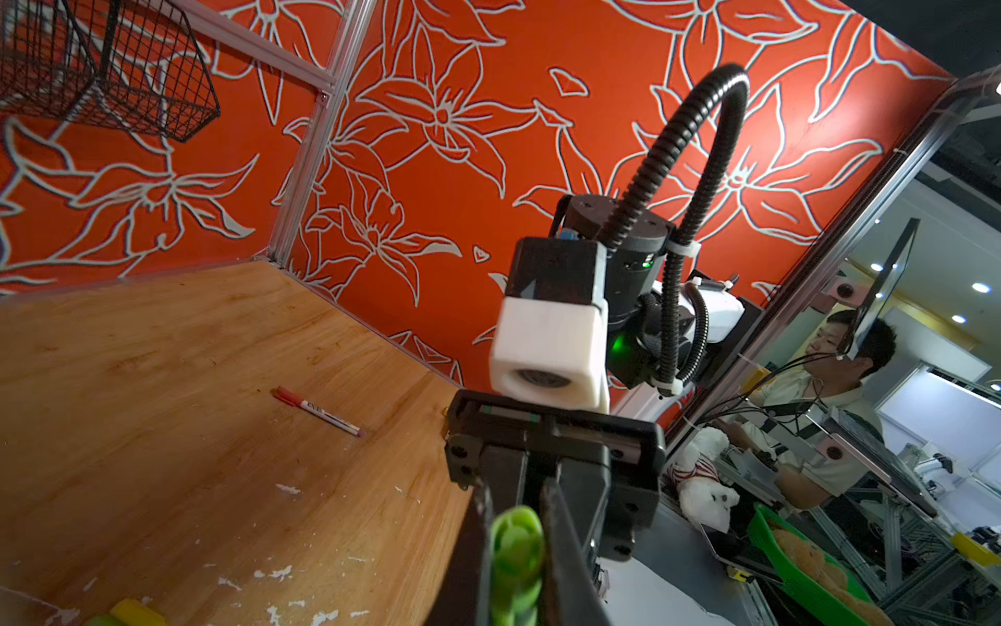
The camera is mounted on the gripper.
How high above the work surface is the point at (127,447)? 0.0 centimetres.
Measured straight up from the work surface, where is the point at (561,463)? 35.1 centimetres.
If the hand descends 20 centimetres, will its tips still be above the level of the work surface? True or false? True.
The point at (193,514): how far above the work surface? 0.0 centimetres.
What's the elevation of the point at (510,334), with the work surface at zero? 39.7 centimetres.
